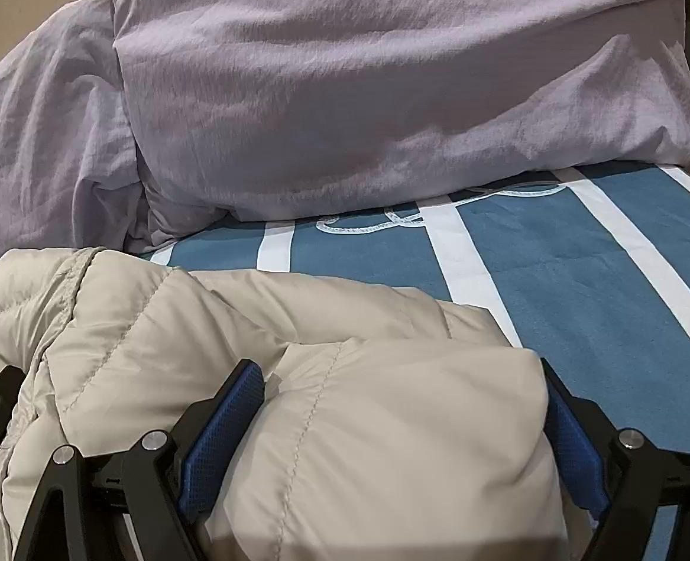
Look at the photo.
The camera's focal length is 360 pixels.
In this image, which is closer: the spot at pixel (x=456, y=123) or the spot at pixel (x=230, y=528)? spot at pixel (x=230, y=528)
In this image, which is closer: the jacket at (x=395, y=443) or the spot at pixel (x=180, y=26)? jacket at (x=395, y=443)
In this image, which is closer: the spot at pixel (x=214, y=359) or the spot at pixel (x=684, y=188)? spot at pixel (x=214, y=359)
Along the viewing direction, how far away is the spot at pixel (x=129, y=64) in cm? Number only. 22.6
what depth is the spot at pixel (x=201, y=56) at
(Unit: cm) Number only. 21.3
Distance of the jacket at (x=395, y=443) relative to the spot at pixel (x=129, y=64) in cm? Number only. 32.8
